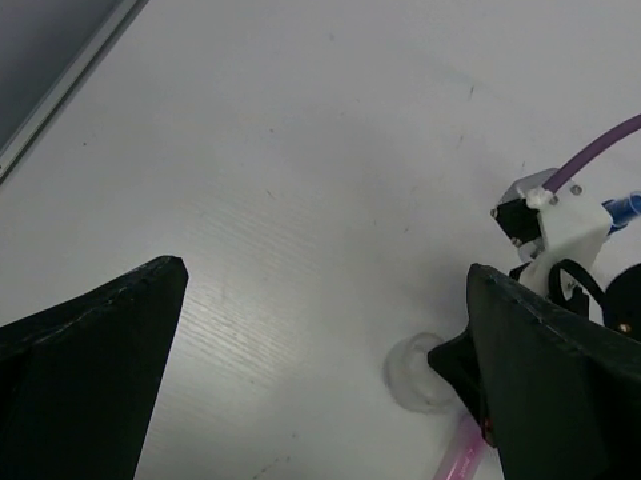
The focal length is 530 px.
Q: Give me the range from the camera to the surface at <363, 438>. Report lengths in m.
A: I'd estimate 0.386 meters.
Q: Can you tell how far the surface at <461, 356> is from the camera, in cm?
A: It's about 35.6 centimeters away.
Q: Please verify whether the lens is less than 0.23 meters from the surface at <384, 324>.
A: no
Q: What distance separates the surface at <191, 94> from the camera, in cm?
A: About 43.7 centimeters from the camera.
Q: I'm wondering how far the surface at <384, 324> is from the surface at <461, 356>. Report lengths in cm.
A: Approximately 7.3 centimeters.
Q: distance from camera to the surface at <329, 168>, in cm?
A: About 43.9 centimeters.
